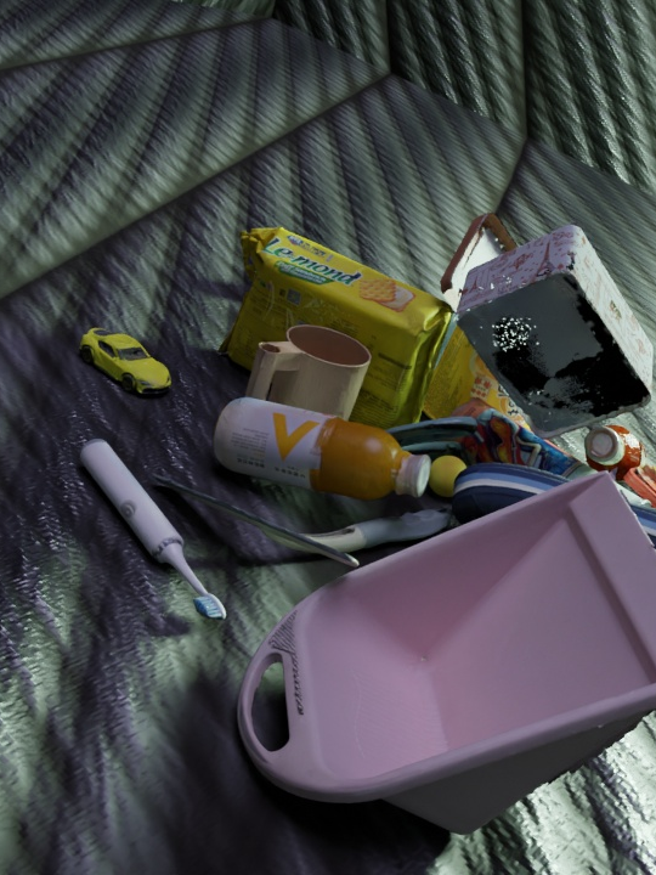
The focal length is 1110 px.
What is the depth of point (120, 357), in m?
1.07
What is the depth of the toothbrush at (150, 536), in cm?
85.9
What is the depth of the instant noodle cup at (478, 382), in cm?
125.6
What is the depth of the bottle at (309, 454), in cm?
97.3
